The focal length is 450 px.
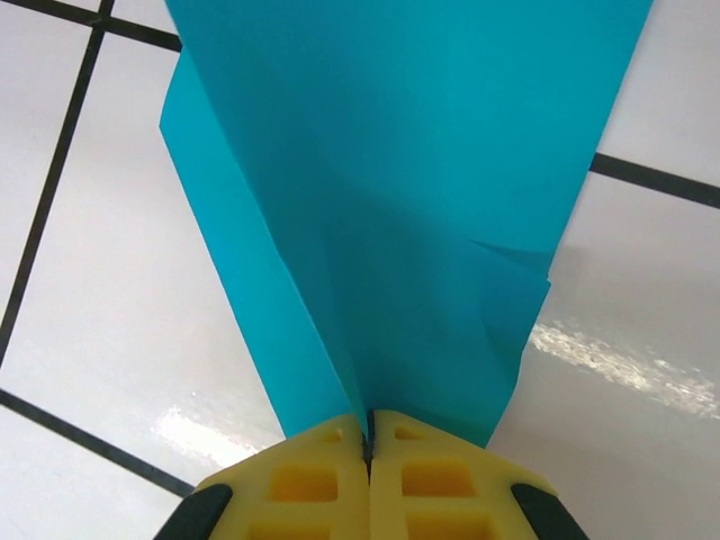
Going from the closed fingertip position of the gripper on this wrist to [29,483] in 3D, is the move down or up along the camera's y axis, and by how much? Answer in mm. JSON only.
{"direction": "down", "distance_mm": 20}

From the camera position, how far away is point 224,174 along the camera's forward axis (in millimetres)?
102

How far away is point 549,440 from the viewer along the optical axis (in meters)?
0.09

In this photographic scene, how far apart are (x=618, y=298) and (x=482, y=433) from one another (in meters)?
0.04

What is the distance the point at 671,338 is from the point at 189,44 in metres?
0.12

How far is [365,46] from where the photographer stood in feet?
0.31

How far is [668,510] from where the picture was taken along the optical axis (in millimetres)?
86

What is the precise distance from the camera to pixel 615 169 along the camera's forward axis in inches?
3.47

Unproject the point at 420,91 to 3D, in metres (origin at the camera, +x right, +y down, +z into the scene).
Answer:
(0.013, -0.038, 0.093)

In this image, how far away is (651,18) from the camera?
0.286ft

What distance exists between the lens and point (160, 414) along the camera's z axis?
0.11 m

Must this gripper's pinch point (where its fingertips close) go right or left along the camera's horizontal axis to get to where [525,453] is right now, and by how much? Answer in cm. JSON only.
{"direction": "right", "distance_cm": 3.2}

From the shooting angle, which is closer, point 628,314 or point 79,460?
point 628,314

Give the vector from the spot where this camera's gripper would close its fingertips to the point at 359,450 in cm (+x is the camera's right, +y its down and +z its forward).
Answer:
(-0.2, -0.5, -2.0)

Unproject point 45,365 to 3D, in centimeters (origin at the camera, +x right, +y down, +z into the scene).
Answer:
(-8.1, 2.3, 11.4)

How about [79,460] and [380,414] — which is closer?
[380,414]

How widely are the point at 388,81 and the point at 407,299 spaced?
0.05 m

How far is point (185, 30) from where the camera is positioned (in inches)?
4.15

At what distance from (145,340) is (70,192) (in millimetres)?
43

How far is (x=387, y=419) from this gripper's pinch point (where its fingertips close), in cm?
1.1

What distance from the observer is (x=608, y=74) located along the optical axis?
0.09 m

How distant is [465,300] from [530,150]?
33mm

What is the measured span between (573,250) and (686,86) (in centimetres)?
3.8

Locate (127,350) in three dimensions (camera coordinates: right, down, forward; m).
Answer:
(-0.057, 0.019, 0.109)
